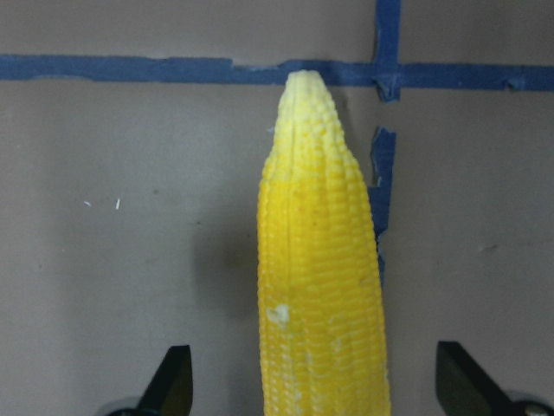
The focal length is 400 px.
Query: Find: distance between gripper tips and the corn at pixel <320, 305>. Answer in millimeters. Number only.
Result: 45
